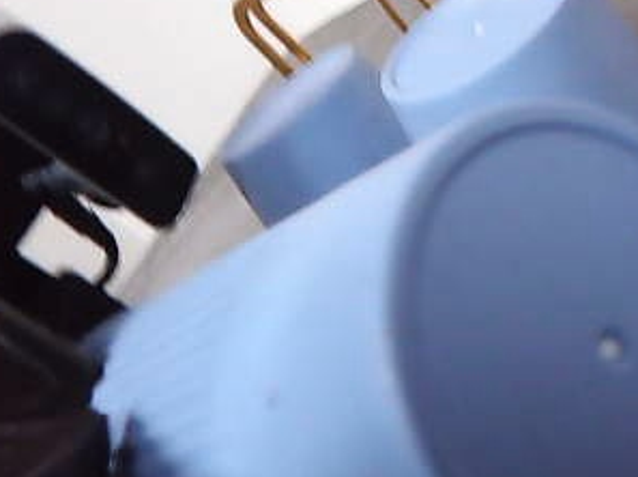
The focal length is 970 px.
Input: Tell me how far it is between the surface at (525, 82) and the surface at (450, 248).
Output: 13.1 centimeters
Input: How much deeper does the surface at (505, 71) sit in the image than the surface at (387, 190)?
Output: 11.6 centimeters
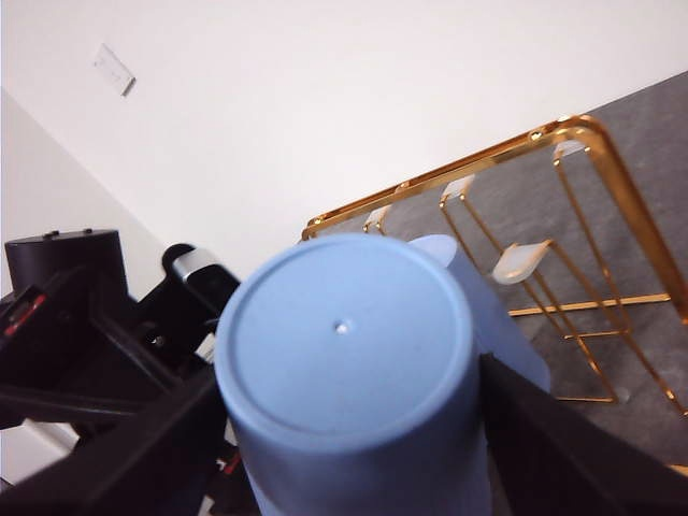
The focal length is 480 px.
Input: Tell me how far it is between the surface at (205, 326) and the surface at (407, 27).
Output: 57.7 centimeters
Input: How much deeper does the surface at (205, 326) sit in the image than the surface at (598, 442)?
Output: 16.1 centimeters
